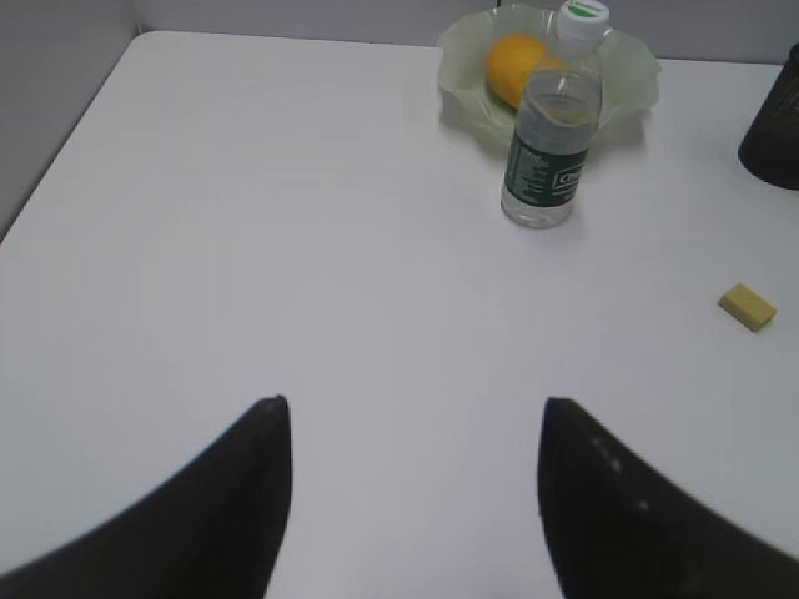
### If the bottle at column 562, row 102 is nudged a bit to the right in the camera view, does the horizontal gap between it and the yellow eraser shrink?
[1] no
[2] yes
[2]

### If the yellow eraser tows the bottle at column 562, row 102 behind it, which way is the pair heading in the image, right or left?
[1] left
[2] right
[2]

